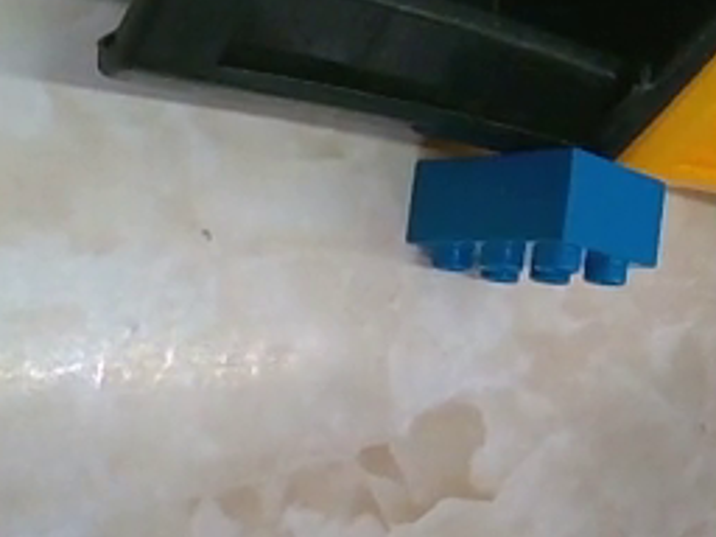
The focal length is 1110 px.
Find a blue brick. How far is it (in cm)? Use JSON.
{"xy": [538, 213], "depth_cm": 22.5}
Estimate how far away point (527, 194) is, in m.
0.227
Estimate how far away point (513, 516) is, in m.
0.285
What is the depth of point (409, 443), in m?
0.258
